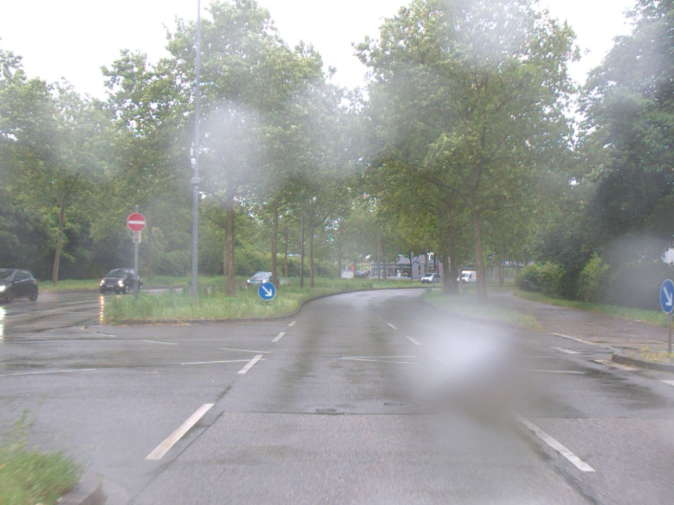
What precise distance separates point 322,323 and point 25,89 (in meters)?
24.3

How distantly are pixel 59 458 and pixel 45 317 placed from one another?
23.1 m

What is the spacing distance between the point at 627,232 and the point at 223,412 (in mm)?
31553

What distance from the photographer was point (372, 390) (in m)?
10.7

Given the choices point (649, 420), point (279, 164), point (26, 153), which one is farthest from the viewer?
point (26, 153)

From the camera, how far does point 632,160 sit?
36699 millimetres

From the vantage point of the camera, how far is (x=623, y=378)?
12.3 metres

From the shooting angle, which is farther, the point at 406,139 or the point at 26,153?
the point at 26,153

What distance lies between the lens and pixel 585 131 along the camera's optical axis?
40340 mm

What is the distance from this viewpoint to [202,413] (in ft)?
28.7

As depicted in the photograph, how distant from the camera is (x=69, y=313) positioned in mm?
27314

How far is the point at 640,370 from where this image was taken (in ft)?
48.0

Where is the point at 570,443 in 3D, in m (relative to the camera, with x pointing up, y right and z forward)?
(-1.69, 2.17, 7.55)

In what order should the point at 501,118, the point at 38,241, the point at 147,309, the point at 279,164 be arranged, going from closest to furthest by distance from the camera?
1. the point at 147,309
2. the point at 501,118
3. the point at 279,164
4. the point at 38,241

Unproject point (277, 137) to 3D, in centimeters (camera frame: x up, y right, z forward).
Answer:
(440, -237, 3358)

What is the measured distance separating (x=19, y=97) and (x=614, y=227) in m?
29.7

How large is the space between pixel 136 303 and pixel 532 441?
2005 centimetres

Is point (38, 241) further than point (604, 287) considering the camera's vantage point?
Yes

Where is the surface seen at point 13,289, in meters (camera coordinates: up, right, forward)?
(-1.55, -14.18, 37.15)

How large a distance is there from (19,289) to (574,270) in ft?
124

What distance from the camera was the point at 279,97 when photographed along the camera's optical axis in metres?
33.9

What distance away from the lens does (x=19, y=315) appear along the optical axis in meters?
28.6

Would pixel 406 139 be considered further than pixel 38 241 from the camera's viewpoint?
No
